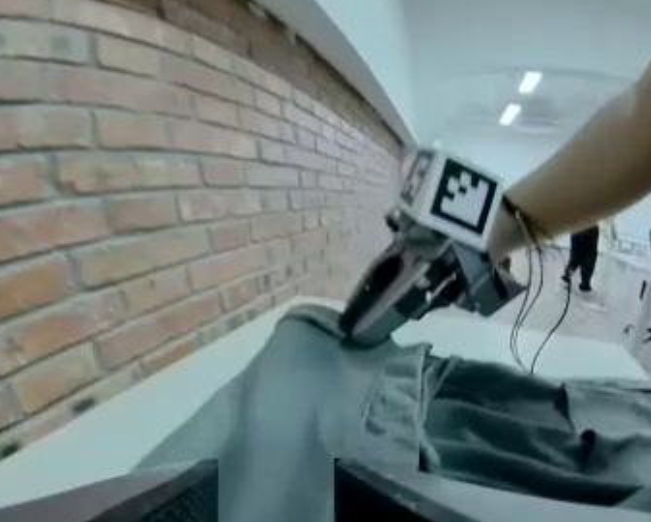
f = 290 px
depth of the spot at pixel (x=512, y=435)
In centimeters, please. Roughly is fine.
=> 19 centimeters, roughly.
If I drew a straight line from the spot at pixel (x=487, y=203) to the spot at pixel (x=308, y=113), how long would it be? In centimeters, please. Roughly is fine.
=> ~75 centimeters
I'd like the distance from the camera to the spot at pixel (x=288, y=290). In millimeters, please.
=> It's roughly 754 millimeters from the lens.
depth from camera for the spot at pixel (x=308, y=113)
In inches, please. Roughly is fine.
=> 33 inches.
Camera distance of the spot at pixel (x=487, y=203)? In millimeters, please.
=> Looks like 232 millimeters.
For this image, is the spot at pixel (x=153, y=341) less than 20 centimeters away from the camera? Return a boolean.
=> False
